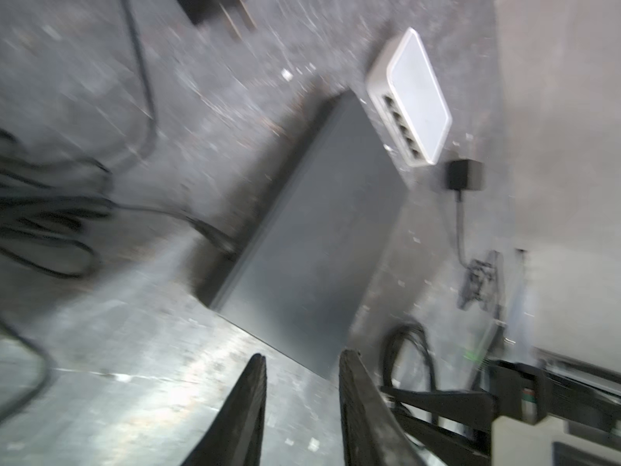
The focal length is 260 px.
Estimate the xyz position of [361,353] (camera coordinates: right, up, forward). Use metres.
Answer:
(0.045, -0.101, 0.243)

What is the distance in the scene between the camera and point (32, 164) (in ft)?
0.324

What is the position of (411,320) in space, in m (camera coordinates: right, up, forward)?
(0.112, -0.090, 0.298)

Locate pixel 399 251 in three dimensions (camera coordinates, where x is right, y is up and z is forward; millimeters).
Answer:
(92, -17, 275)

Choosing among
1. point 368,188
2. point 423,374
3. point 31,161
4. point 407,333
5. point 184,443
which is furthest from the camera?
point 423,374

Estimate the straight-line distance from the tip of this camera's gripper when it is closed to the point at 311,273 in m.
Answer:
0.073

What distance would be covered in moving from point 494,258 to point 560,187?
21.8 centimetres

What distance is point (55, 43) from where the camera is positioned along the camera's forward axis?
100mm

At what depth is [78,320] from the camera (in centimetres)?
11.2

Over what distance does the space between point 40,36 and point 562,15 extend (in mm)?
668

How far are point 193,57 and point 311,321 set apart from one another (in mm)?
156

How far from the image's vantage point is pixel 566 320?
630 mm

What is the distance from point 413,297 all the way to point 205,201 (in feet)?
0.811

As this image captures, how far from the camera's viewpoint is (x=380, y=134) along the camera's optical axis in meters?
0.244

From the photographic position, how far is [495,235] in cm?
47.1

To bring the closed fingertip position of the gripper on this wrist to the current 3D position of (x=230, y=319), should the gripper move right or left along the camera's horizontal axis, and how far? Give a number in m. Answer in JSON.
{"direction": "left", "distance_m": 0.036}

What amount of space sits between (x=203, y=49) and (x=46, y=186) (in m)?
0.097

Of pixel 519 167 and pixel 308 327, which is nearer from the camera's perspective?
pixel 308 327

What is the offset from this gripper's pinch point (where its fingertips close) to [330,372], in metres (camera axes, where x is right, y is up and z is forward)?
(0.016, -0.041, 0.085)

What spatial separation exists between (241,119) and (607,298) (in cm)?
78.4

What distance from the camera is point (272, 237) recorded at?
0.144 meters

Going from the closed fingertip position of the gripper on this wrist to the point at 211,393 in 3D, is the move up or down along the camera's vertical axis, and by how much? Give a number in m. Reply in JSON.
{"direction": "down", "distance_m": 0.040}

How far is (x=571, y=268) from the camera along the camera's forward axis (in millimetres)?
576

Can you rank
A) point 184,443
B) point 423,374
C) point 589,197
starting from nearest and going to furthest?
point 184,443 → point 423,374 → point 589,197

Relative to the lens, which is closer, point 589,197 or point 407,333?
point 407,333

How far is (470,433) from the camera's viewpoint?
0.607 ft
